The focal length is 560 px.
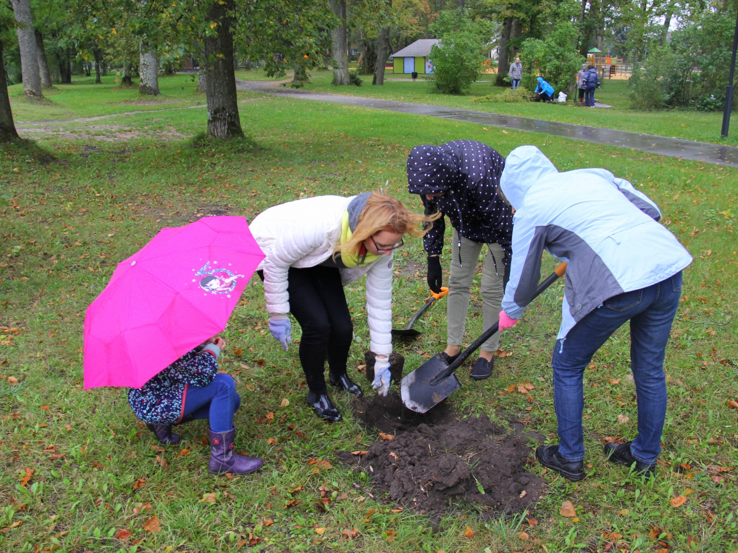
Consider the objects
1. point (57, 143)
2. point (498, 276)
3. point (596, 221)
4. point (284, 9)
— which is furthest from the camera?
point (57, 143)

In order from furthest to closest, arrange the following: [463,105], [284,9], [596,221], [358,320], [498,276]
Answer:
[463,105], [284,9], [358,320], [498,276], [596,221]

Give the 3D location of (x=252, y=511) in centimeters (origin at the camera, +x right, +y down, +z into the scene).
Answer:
(-59, 119, 284)

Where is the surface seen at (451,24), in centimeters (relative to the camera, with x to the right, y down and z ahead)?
(550, -1682, 3760)

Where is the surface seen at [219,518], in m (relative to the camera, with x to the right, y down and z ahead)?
(-0.74, 1.20, 2.79)

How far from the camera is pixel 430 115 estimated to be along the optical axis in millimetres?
17548

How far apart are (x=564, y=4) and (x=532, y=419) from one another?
28484mm

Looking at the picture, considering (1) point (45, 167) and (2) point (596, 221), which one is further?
(1) point (45, 167)

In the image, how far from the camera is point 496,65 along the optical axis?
49.9 metres

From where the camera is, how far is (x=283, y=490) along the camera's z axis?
117 inches

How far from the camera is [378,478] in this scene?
3.06m

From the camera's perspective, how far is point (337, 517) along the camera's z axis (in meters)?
2.82

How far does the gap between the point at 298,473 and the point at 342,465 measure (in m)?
0.26

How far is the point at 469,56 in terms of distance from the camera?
86.9ft

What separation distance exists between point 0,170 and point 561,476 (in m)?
9.10

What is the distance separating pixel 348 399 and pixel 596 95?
29288mm

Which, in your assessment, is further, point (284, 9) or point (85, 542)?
point (284, 9)

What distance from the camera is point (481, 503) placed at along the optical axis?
2.89 meters

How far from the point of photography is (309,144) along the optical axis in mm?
12140

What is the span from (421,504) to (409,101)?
21.4 metres

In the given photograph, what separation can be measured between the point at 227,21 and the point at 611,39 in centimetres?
7260

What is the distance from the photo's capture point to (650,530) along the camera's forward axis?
273 cm
